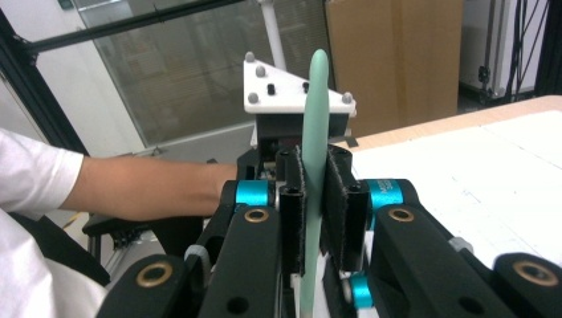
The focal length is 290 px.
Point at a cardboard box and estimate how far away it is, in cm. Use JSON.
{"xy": [395, 36], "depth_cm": 169.4}
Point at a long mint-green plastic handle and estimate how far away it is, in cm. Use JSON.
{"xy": [317, 107], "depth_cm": 9.2}
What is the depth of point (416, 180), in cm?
43.1
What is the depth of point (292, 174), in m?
0.088
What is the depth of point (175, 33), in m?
2.334
